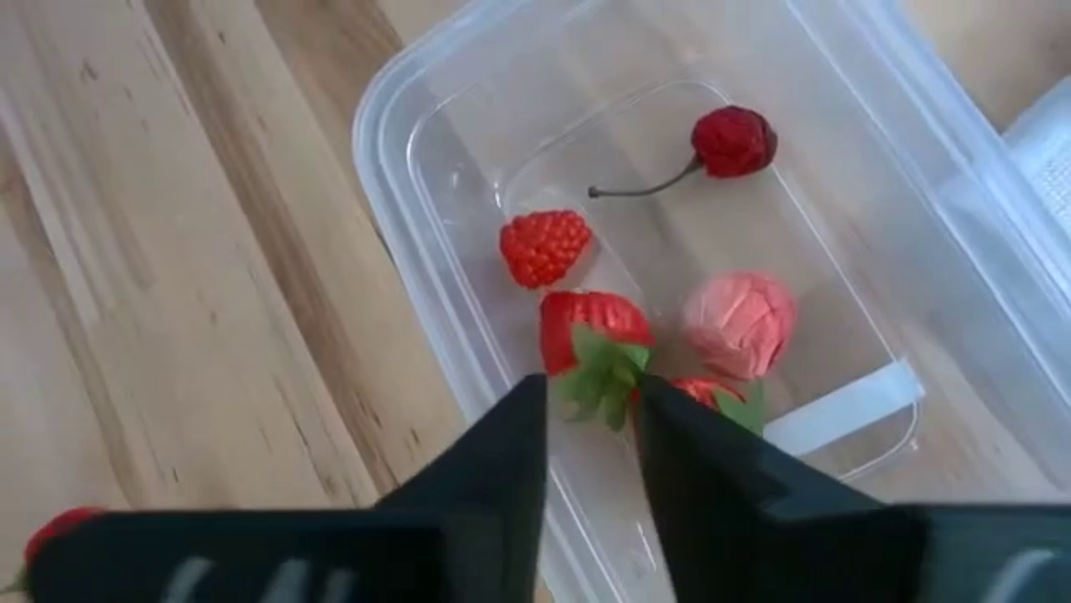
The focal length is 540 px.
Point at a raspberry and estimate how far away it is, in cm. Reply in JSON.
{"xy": [544, 247], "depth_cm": 16.3}
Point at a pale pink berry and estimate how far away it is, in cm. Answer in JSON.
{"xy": [738, 322], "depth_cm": 14.4}
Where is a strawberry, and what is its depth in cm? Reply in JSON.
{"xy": [593, 335], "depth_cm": 12.8}
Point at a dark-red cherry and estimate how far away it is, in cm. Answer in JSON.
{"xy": [733, 141], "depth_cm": 15.5}
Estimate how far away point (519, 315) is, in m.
0.181
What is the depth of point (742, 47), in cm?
17.3
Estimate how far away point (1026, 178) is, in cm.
13.7
